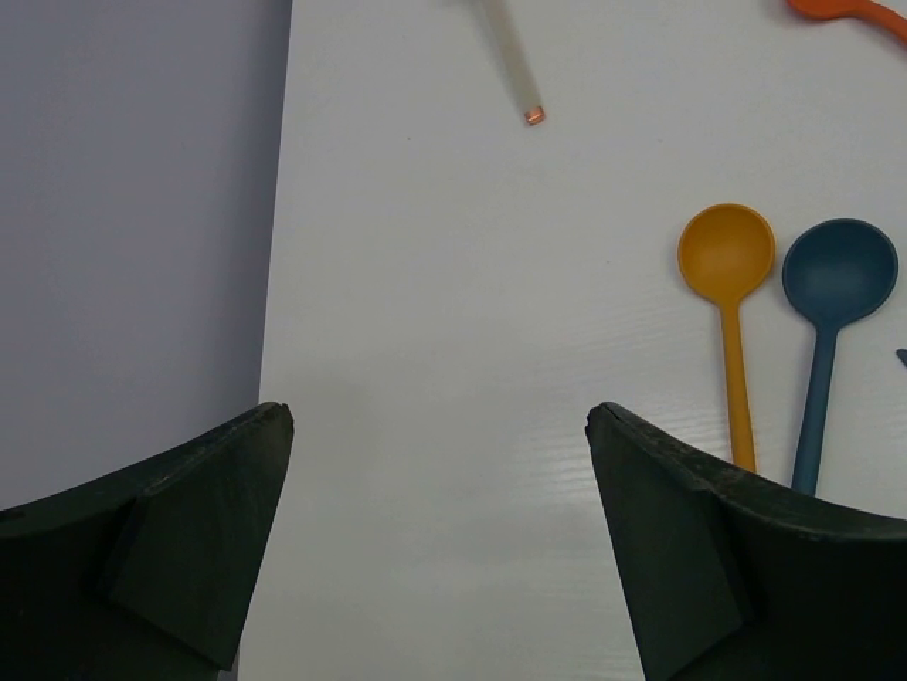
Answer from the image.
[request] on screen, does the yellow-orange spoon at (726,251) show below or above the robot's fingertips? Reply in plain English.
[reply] The yellow-orange spoon at (726,251) appears above the robot's fingertips in the photo.
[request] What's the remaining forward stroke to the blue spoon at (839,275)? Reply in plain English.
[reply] 90 mm along the approach axis.
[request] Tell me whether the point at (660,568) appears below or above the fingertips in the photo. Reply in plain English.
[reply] In the photo, the point at (660,568) is below the fingertips.
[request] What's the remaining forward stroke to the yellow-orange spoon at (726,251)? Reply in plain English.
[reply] 116 mm along the approach axis.
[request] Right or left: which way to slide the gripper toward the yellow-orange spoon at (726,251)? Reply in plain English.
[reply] The answer is right.
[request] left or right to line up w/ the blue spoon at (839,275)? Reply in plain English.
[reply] Right!
